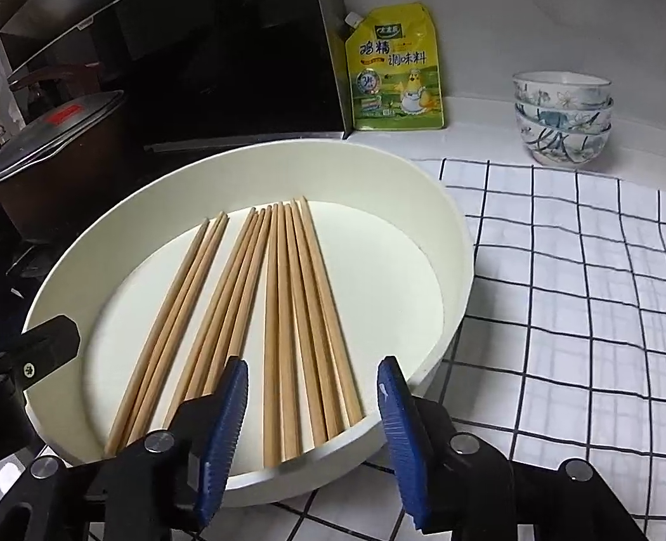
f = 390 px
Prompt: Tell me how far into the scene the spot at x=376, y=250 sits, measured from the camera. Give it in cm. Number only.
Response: 28.2

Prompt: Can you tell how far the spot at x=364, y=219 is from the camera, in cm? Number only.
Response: 31.1

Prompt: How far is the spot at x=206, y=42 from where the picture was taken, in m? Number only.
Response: 0.471

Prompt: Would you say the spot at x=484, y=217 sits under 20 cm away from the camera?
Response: no

